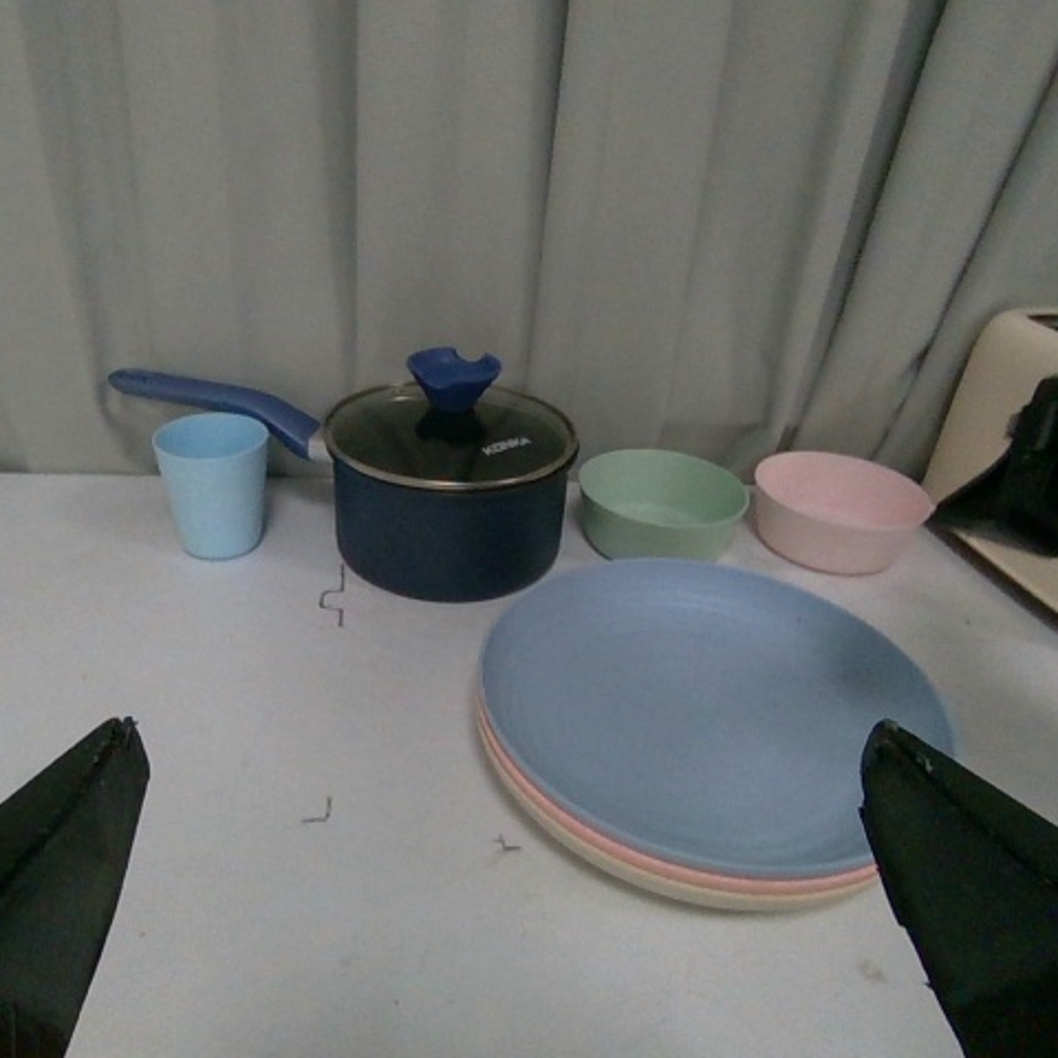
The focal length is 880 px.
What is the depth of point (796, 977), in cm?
35.2
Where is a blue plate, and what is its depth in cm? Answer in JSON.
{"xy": [704, 706], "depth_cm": 47.4}
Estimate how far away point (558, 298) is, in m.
0.609
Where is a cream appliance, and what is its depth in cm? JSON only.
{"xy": [1023, 422], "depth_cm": 38.1}
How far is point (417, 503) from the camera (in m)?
0.530
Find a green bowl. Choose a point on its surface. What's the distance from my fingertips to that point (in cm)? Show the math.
Where the fingertips would meet: at (482, 727), depth ~ 10.2 cm
Green bowl: at (664, 499), depth ~ 67.3 cm
Forward = object depth - fingertip depth = 67.3 - 10.2 = 57.1 cm
Right of the fingertips ~ 19.0 cm
Down from the fingertips ~ -5.4 cm
Distance = sqrt(forward**2 + right**2 + down**2) = sqrt(57.1**2 + 19.0**2 + (-5.4)**2) = 60.4 cm
